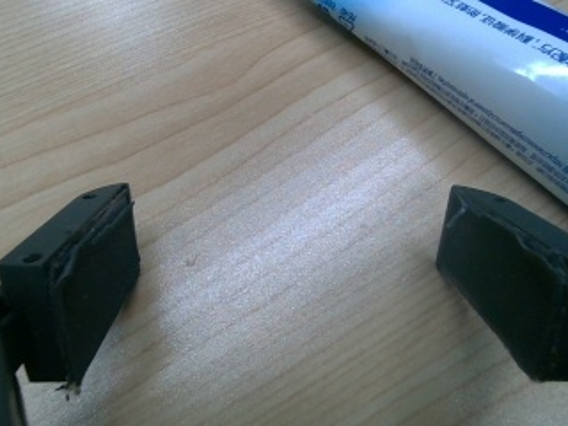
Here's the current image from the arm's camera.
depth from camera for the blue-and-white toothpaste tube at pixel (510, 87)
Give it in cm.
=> 10.6 centimeters or so.
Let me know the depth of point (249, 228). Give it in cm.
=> It's about 10.9 centimeters away.
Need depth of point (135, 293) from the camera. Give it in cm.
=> 9.9 centimeters.
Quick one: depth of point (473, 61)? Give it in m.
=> The camera is 0.110 meters from point (473, 61).
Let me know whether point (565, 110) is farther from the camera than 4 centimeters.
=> yes
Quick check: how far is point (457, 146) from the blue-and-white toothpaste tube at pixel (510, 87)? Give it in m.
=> 0.024 meters
